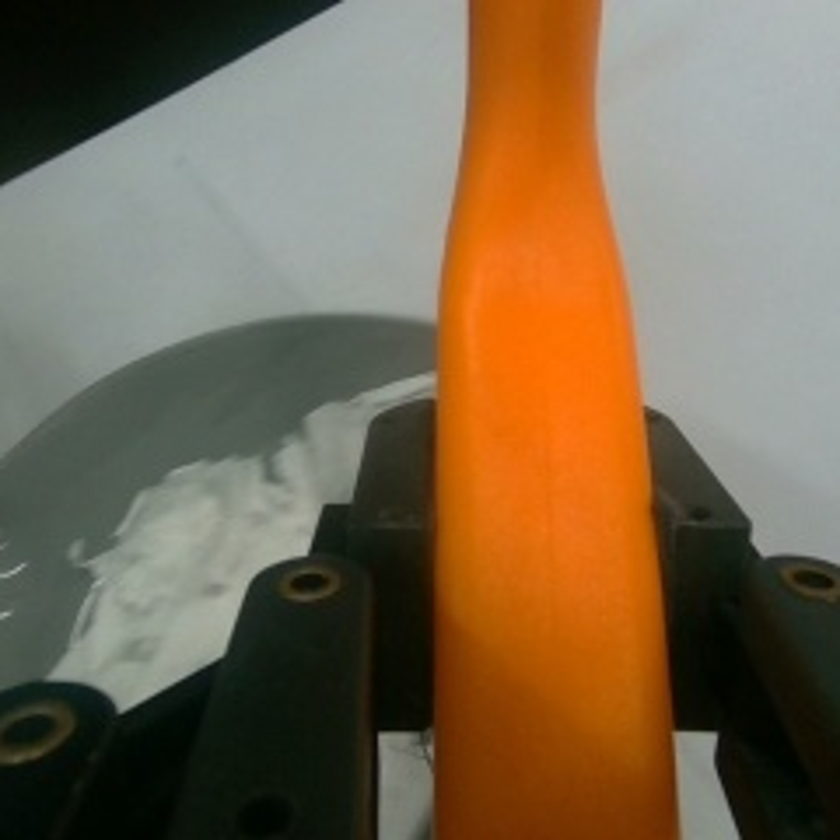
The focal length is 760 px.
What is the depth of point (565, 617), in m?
0.074
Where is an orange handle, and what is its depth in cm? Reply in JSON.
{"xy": [554, 764], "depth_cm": 6.9}
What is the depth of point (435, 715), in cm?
7.6
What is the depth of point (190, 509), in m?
0.216
